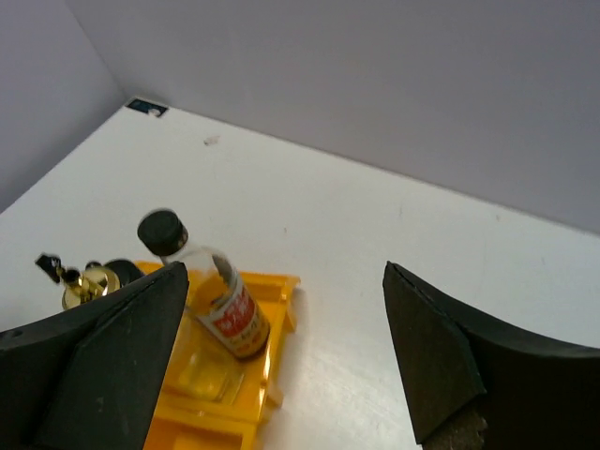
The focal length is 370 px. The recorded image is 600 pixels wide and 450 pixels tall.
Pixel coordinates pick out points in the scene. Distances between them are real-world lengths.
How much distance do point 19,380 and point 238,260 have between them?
478mm

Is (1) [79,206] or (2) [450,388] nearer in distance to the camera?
(2) [450,388]

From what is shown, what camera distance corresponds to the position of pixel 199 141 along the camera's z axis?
0.704 meters

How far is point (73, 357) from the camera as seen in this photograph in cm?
7.6

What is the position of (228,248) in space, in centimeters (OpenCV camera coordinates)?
(-10.8, 2.8, 55.3)

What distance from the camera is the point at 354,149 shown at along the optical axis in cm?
59.7

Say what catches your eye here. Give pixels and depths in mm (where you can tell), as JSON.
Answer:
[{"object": "gold-topped clear bottle", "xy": [80, 286]}, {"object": "dark black-capped sauce bottle", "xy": [230, 314], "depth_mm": 347}]

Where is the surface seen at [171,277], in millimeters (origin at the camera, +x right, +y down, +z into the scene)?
(-47, 17, 133)

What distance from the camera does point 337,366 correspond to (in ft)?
1.429

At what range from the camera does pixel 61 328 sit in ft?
0.264

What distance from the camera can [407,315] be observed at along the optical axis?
0.118m

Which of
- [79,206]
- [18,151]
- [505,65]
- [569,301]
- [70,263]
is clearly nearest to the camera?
[505,65]

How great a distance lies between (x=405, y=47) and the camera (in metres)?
0.427

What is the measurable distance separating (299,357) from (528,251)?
12.99 inches

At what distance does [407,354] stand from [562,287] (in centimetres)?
44.2

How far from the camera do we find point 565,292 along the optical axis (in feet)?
1.458

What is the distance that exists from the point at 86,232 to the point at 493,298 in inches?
24.58

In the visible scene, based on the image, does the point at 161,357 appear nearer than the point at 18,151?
Yes
